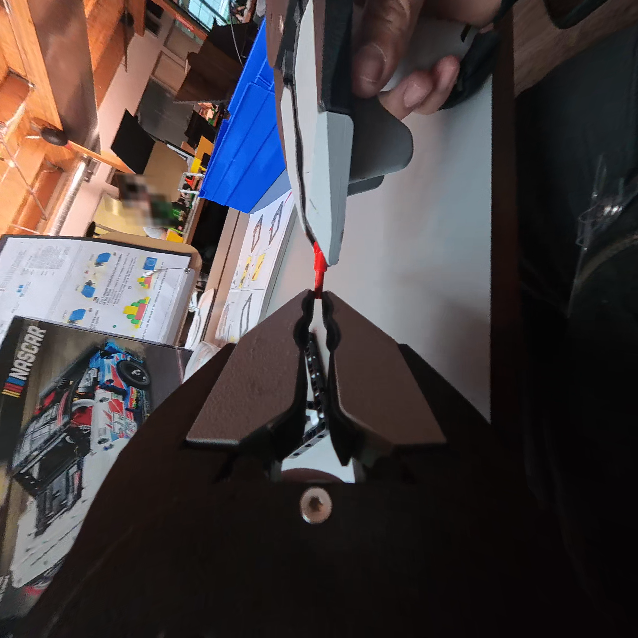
Q1. I'd like to know which is nearer the camera: pixel (431, 420) or pixel (539, 302).
(a) pixel (539, 302) (b) pixel (431, 420)
A1. b

Q2. I'd like to know which is nearer the camera: pixel (510, 187) or pixel (342, 392).
(a) pixel (342, 392) (b) pixel (510, 187)
A2. a

Q3. I'd like to know which is nearer the camera: pixel (541, 456) or pixel (271, 445).
(a) pixel (541, 456) (b) pixel (271, 445)
A3. b

Q4. Tell me the distance from the camera to pixel (421, 419).
(a) 3.8 cm (b) 7.0 cm
A4. b

